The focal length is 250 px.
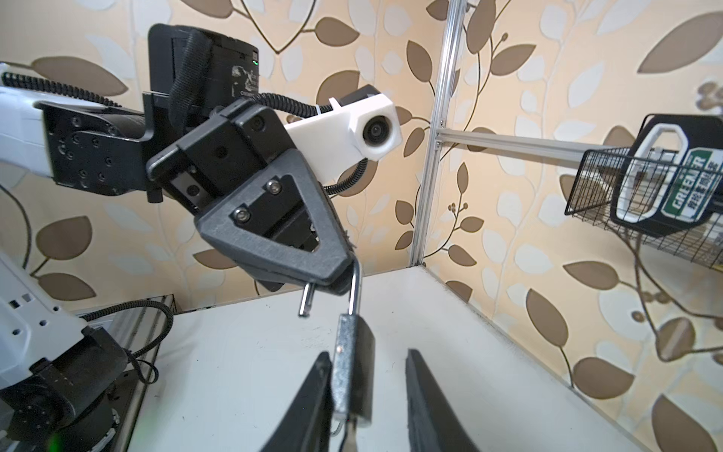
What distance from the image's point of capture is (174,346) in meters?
0.493

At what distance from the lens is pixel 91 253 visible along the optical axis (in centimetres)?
52.6

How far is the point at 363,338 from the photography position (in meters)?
0.088

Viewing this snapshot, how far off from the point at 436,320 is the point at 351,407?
0.619 meters

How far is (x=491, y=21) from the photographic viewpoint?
0.635 m

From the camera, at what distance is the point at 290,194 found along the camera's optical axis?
5.71 inches

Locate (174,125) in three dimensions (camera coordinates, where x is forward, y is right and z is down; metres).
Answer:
(0.190, -0.148, -0.066)

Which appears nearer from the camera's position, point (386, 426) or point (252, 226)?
point (252, 226)

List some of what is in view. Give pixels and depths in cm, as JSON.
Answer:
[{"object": "dark padlock", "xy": [353, 375], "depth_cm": 7.9}, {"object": "key", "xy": [349, 430], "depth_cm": 7.5}]

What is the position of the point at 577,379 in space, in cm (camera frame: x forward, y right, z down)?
(51.3, 41.9, 30.4)

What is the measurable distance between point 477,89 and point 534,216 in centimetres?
35.1

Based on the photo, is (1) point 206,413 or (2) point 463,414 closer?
(1) point 206,413

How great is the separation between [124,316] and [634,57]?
3.475ft

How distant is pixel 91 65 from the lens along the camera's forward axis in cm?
44.5

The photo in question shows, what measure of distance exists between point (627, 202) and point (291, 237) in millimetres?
418

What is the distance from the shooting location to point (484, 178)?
679mm

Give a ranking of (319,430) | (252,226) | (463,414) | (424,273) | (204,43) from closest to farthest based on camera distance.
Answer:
1. (319,430)
2. (252,226)
3. (204,43)
4. (463,414)
5. (424,273)

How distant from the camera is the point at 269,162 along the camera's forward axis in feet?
0.477
